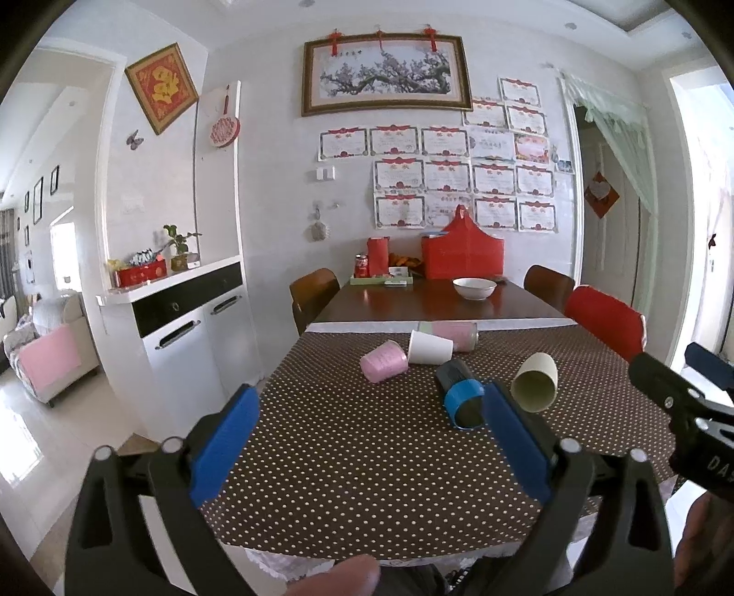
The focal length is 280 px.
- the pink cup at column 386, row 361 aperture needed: 8.6 centimeters
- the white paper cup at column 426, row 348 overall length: 9.0 centimeters
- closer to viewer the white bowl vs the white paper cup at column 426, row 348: The white paper cup
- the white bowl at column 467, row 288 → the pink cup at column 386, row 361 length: 61.1 centimeters
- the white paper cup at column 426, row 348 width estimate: 6.0 centimeters
